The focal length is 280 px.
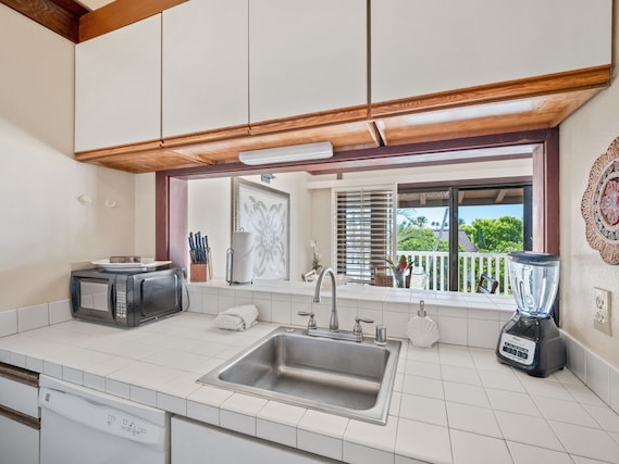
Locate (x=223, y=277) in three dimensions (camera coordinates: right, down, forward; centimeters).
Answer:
(-59, 31, 195)

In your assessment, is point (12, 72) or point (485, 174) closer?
point (12, 72)

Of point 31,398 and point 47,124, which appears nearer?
point 31,398

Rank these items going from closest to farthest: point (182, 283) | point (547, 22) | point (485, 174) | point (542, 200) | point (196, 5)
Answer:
1. point (547, 22)
2. point (542, 200)
3. point (196, 5)
4. point (182, 283)
5. point (485, 174)

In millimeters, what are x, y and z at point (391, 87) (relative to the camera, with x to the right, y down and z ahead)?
(276, -486, 928)

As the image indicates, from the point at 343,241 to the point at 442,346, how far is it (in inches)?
125

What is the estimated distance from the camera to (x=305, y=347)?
130cm

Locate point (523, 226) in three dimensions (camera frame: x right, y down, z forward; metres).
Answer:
(2.67, -0.07, 3.36)

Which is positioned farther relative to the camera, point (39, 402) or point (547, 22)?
point (39, 402)

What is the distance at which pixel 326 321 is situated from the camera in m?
1.38

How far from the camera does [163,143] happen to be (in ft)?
4.41

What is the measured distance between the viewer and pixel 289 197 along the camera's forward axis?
3.45m

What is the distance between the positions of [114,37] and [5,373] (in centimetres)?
159

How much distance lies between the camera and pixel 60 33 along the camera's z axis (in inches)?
58.6

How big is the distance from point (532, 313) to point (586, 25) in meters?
0.88

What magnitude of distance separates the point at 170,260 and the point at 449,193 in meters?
3.42

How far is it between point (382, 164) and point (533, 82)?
0.68 metres

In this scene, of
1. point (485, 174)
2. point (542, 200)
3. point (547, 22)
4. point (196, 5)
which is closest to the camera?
point (547, 22)

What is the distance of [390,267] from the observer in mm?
3425

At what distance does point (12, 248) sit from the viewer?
1319 millimetres

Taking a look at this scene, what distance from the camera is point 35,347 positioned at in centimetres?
119

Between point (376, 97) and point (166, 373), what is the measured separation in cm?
117

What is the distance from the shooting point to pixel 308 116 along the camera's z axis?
105 cm
